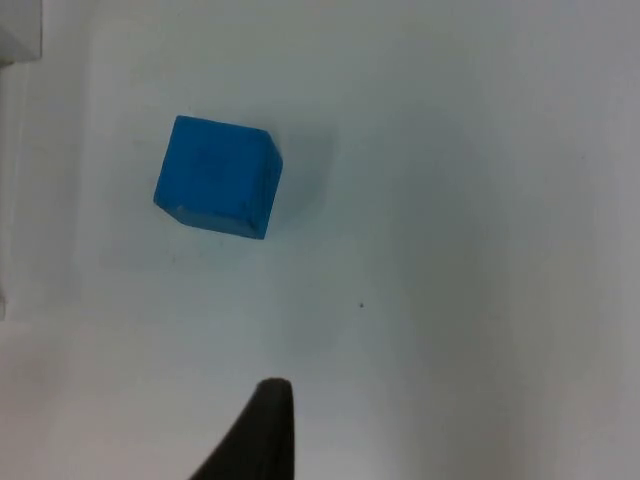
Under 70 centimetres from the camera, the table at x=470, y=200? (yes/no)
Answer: Yes.
